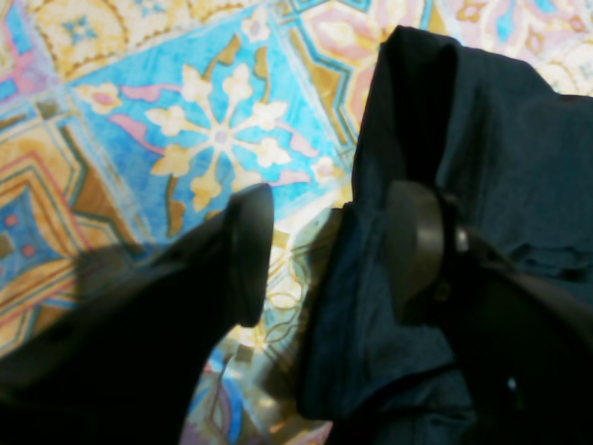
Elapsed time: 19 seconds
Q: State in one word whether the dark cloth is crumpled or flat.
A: Crumpled
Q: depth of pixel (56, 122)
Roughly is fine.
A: around 0.14 m
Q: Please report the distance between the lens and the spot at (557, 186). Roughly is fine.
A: around 0.15 m
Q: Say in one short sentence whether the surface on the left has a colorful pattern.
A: Yes, the surface on the left has a colorful pattern.
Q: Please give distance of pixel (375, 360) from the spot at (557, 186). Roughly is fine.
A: around 0.12 m
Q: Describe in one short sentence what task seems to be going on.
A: The gripper seems to be handling a dark cloth on a patterned surface.
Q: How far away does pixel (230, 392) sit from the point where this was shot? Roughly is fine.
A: around 0.15 m
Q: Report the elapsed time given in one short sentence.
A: The elapsed time is 19 seconds.
